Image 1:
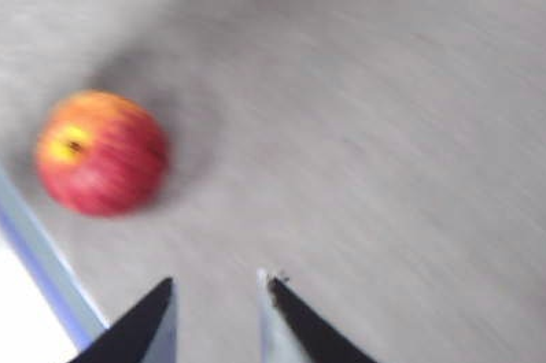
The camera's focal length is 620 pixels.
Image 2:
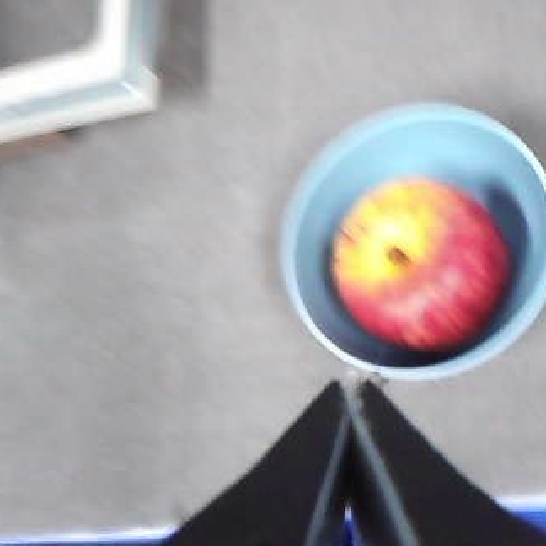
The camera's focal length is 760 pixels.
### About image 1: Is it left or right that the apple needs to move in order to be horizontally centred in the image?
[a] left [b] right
b

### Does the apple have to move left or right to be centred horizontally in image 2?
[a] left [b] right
a

